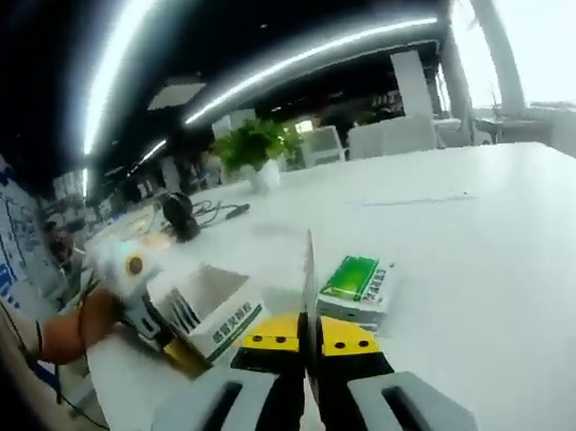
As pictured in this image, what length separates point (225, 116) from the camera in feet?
15.357

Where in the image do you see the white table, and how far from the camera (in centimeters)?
(502, 263), 16.2 centimeters

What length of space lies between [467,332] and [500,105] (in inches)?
109.03

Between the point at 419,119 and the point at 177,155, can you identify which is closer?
the point at 419,119

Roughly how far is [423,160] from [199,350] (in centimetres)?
81.2

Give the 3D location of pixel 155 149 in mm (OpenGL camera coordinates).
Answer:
(-3211, 1491, -4621)

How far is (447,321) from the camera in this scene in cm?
14.5

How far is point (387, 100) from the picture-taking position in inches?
145.10

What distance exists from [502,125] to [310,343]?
1.781 metres

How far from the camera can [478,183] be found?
0.362 metres

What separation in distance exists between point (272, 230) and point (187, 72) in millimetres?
3617

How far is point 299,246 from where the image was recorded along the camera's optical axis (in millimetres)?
385

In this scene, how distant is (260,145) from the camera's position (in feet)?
2.788

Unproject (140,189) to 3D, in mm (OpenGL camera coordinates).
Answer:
(-3632, 570, -4700)

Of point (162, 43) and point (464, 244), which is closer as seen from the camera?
point (464, 244)

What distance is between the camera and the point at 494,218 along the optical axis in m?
0.237

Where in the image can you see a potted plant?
(249,145)

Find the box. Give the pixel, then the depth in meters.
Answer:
[216,312], 0.158 meters

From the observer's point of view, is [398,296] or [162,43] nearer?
[398,296]

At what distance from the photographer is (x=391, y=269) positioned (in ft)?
0.699
